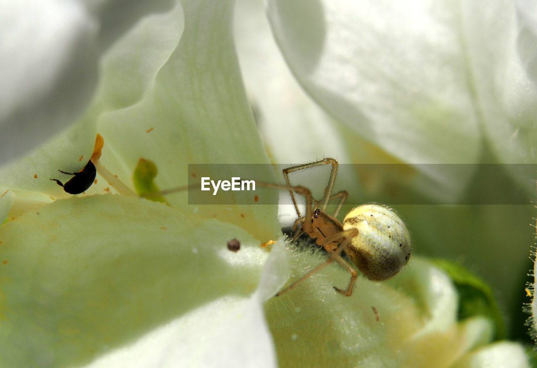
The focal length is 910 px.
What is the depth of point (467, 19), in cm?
4.1
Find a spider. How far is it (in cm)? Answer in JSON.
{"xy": [351, 235], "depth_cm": 4.8}
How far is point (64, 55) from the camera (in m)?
0.033
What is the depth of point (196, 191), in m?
0.040
